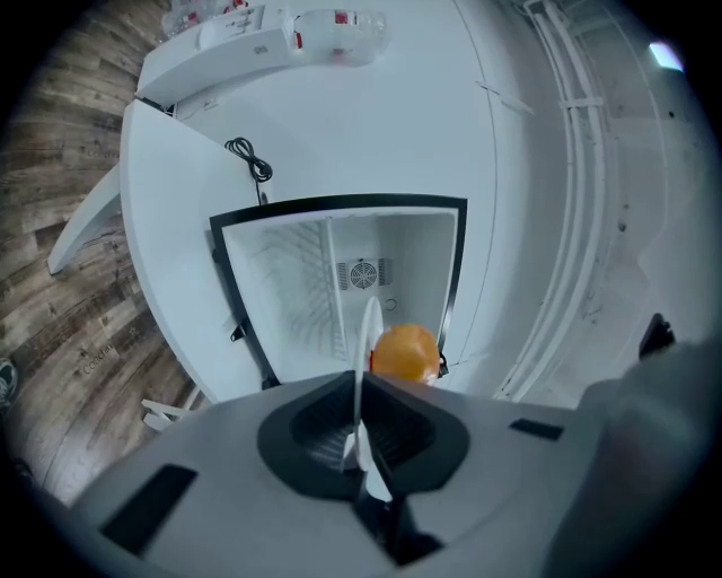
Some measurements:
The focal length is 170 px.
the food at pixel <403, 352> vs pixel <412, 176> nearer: The food at pixel <403, 352>.
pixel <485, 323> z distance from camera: 143.4 cm.
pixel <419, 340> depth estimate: 14.5 cm.
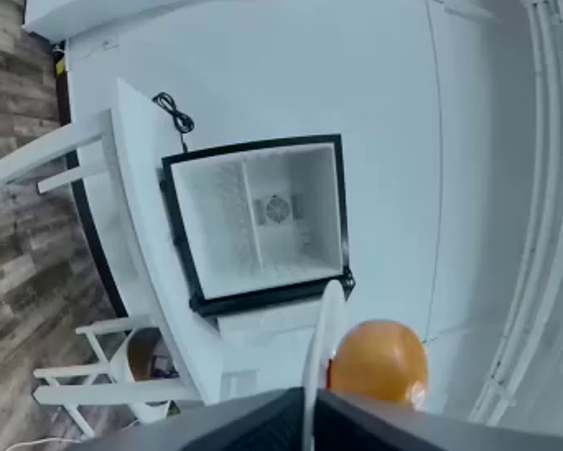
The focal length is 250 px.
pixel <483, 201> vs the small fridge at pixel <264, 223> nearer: The small fridge at pixel <264, 223>.
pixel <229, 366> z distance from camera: 129.1 cm.
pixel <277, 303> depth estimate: 67.8 cm.
